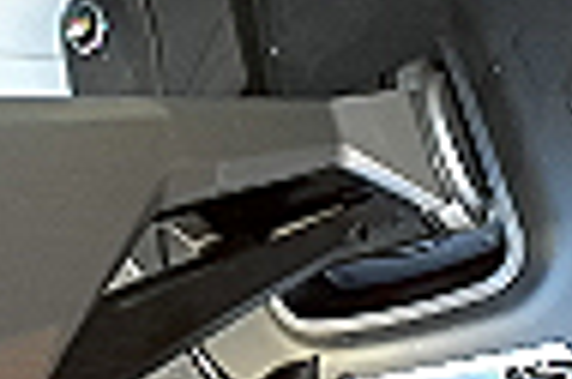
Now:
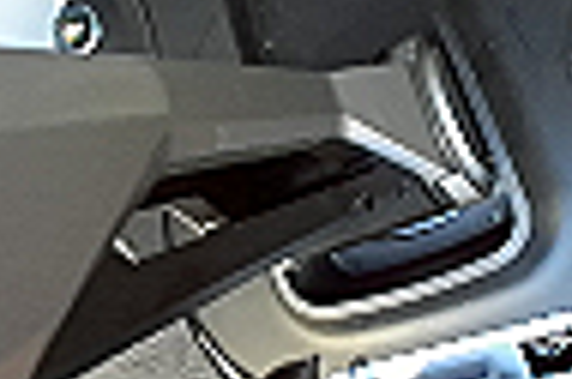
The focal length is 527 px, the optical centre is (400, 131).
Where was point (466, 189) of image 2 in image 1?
[461, 218]
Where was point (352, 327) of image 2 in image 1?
[340, 345]
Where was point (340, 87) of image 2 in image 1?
[340, 116]
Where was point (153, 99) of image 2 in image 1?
[158, 137]
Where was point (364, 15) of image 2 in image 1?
[369, 30]
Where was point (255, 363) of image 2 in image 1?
[245, 375]
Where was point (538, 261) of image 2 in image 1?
[531, 290]
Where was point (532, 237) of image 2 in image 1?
[526, 265]
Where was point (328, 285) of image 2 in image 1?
[320, 301]
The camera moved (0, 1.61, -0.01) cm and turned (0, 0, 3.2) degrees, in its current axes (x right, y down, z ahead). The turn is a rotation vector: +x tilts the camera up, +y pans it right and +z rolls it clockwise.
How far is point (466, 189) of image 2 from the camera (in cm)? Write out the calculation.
Match in image 1: (461, 218)
Lens distortion: small
With the camera's turn undone = (461, 218) rotated by (0, 0, -3.2) degrees = (466, 214)
Parallax in y = 214 − 189 = 25 px
Pixels from centre = 214 − 131 = 83 px
Depth = (focal length × move down − pixels from centre × move ahead) / parallax = (527 × 1.61 − 83 × (-0.01)) / 25 = (848.47 − (-0.83)) / 25 = 849.3 / 25 = 34.0 cm
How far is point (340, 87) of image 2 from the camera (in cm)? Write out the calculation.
Match in image 1: (340, 116)
Lens distortion: small
With the camera's turn undone = (340, 116) rotated by (0, 0, -3.2) degrees = (339, 119)
Parallax in y = 119 − 87 = 32 px
Pixels from centre = 119 − 131 = -12 px
Depth = (focal length × move down − pixels from centre × move ahead) / parallax = (527 × 1.61 − (-12) × (-0.01)) / 32 = (848.47 − 0.12) / 32 = 848.35 / 32 = 26.5 cm
